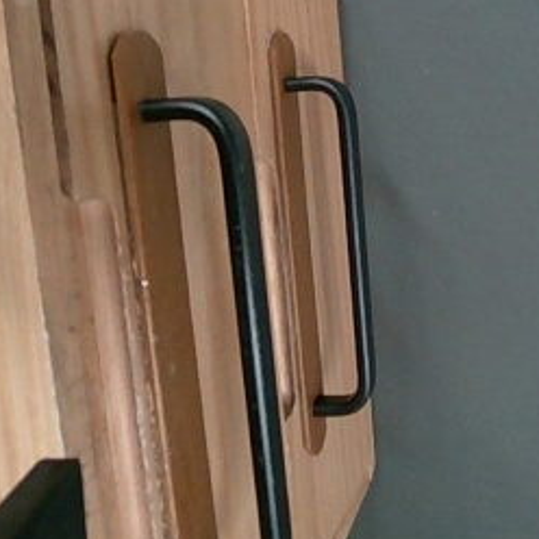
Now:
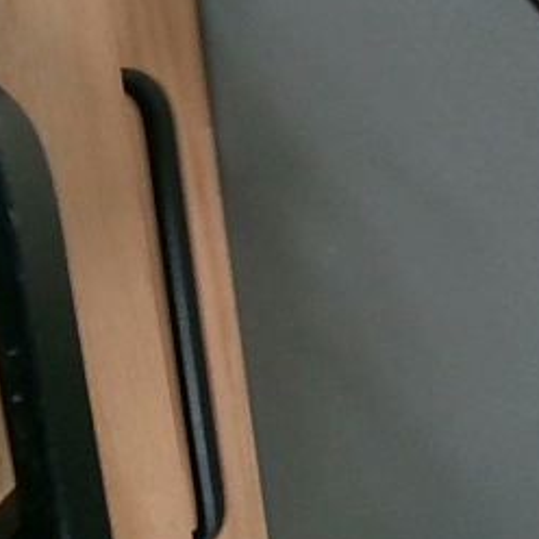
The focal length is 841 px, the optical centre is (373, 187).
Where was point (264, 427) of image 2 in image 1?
[373, 344]
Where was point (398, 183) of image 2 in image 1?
[486, 163]
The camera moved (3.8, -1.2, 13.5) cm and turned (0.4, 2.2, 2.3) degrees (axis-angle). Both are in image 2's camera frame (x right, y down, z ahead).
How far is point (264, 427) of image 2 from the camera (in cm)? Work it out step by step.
Match in image 1: (373, 344)
Lens distortion: small
Corrected for the turn = (373, 344) rotated by (-0.4, -2.2, -2.3) degrees = (347, 351)
Parallax in x = 347 − 264 = 83 px
Pixels from centre = 347 − 373 = -26 px
Depth = (focal length × move right − pixels from centre × move ahead) ÷ parallax = (841 × 3.8 − (-26) × 13.5) ÷ 83 = (3195.8 − (-351)) ÷ 83 = 3546.8 ÷ 83 = 42.7 cm
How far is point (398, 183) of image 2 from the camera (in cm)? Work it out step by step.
Match in image 1: (486, 163)
Lens distortion: small
Corrected for the turn = (486, 163) rotated by (-0.4, -2.2, -2.3) degrees = (452, 165)
Parallax in x = 452 − 398 = 54 px
Pixels from centre = 452 − 373 = 79 px
Depth = (focal length × move right − pixels from centre × move ahead) ÷ parallax = (841 × 3.8 − 79 × 13.5) ÷ 54 = (3195.8 − 1066.5) ÷ 54 = 2129.3 ÷ 54 = 39.4 cm
